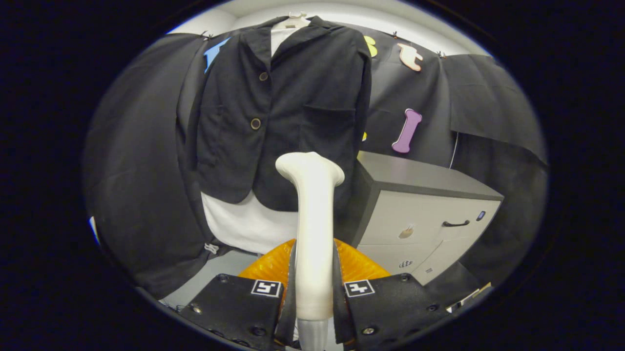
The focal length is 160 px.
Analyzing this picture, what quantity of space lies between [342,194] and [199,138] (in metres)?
0.387

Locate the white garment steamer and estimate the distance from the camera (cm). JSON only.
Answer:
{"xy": [312, 233], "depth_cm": 12.3}

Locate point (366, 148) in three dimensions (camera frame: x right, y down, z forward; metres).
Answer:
(0.278, -0.211, 0.845)

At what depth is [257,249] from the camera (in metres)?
0.383

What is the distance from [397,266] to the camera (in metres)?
0.355

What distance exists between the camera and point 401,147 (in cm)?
84.7

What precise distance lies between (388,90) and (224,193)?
3.036ft

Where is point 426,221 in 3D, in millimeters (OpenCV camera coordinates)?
(236, 98, 277)

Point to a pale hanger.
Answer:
(293, 20)

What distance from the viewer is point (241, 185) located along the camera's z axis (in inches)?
12.43

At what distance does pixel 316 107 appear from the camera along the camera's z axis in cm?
29.0

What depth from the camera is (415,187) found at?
244 mm

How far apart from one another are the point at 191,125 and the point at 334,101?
37.6 cm

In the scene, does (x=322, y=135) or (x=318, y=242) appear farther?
(x=322, y=135)

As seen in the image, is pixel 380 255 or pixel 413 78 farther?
pixel 413 78

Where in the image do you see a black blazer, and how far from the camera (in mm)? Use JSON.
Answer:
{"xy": [283, 117], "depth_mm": 293}

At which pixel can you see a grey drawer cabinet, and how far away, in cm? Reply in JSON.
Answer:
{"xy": [425, 204], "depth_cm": 25.9}

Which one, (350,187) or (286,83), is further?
(350,187)

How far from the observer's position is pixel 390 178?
0.268m

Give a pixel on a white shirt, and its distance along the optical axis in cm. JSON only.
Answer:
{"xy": [244, 224], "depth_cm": 35.8}

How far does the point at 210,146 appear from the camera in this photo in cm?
31.3

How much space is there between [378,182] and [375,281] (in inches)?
7.95
